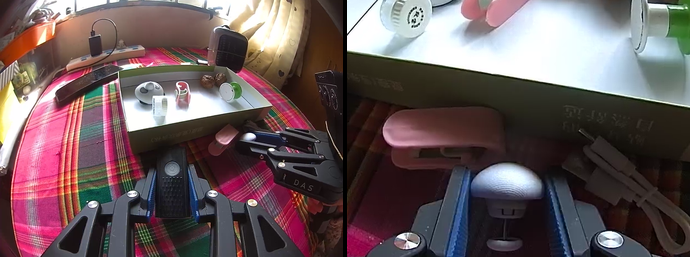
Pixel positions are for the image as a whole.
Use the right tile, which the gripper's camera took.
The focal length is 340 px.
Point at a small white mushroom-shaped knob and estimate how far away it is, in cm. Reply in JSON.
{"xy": [506, 182], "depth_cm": 10.7}
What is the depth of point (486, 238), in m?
0.120
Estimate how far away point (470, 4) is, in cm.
19.2
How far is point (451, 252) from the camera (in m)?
0.077
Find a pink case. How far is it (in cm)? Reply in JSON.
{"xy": [446, 139], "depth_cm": 12.5}
